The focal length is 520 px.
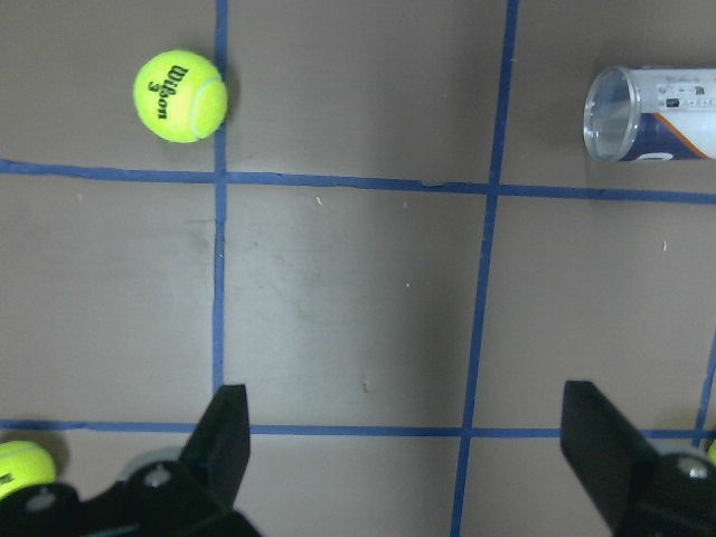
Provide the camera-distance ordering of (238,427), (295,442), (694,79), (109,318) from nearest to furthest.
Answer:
(238,427), (694,79), (109,318), (295,442)

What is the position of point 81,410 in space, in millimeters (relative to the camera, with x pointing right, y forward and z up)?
(-267, 488, -134)

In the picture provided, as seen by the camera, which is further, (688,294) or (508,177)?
(688,294)

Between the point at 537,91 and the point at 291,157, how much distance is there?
219 mm

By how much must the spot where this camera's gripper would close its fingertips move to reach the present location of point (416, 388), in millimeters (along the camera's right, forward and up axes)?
(36, 344, -79)

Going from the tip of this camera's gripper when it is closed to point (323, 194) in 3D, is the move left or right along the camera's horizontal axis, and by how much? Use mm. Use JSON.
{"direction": "left", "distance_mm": 49}

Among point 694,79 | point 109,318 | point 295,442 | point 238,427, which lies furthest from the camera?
point 295,442

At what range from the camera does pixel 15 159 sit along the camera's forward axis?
1.434ft

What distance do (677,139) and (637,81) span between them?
2.13 inches

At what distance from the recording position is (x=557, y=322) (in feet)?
1.630

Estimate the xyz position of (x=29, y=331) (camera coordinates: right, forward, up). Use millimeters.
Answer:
(-303, 469, -59)

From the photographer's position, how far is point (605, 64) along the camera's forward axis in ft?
1.473

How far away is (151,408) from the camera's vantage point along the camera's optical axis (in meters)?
0.492

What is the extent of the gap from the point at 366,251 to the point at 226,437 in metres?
0.354

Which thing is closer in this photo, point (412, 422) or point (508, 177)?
point (508, 177)

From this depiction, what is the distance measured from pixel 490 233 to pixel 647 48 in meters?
0.205

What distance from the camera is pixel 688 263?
49.2 cm

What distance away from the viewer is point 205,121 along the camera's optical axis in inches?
15.47

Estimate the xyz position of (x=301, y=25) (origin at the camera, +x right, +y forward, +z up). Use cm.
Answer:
(-5.4, 42.8, 19.7)

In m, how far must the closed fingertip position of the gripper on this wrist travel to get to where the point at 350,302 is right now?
0.323

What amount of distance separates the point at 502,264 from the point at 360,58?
0.721ft

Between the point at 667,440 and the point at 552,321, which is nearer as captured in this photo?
the point at 552,321

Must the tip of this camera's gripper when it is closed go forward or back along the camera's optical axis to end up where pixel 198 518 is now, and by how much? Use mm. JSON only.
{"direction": "back", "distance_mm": 77}

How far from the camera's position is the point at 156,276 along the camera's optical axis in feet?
1.525

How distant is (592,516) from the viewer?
1.794 feet

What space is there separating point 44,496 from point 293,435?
43.2 centimetres

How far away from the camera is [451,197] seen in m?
0.465
